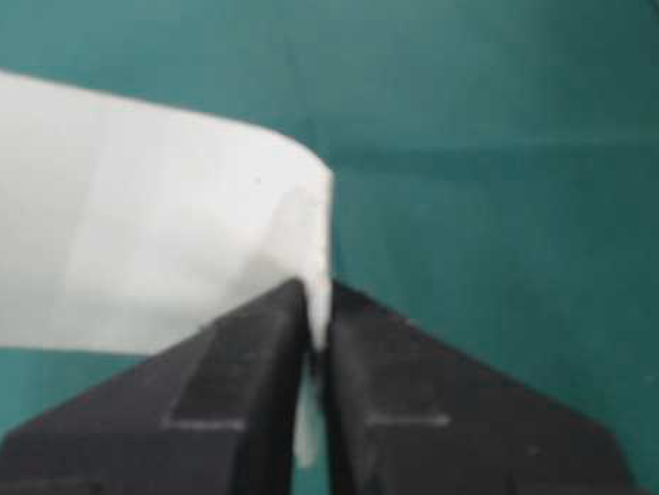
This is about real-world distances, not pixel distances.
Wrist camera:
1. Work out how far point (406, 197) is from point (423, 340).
Approx. 29.4 centimeters.
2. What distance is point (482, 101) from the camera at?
Approx. 45.6 centimeters.
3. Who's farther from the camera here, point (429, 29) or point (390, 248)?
Point (429, 29).
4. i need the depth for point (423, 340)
Approx. 10.8 centimeters.
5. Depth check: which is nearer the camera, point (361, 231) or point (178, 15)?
Point (361, 231).
